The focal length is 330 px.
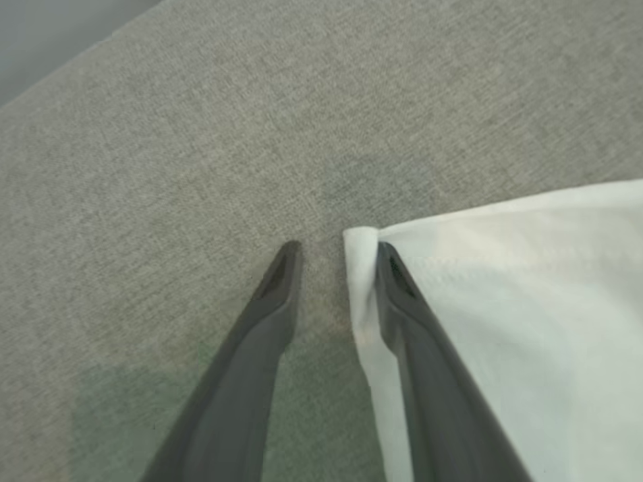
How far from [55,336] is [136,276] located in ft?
0.107

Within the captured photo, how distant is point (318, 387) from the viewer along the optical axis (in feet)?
0.319

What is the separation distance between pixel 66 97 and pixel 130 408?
111 millimetres

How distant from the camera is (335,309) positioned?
0.324 ft

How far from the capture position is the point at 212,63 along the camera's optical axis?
0.112 meters

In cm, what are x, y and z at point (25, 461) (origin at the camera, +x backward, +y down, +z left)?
(-10.1, 7.0, 9.3)

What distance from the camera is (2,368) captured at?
104mm

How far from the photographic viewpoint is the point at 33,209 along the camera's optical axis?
11.0 cm

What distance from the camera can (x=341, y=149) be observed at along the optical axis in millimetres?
103

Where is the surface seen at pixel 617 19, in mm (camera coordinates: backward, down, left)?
(-102, -75, -100)

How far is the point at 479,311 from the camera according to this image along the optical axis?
0.327ft

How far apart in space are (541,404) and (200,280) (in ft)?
0.357

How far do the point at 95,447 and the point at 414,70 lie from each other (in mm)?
154

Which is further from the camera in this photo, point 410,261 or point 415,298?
point 410,261

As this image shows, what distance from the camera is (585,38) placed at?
0.333 ft

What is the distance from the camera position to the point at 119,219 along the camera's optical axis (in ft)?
0.349

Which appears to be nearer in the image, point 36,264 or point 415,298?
point 415,298

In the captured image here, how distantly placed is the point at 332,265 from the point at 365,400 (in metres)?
0.040

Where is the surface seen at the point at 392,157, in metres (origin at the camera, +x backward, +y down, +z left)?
(-0.101, -0.026, -0.022)

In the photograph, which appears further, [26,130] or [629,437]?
[26,130]

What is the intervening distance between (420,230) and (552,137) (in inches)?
2.01
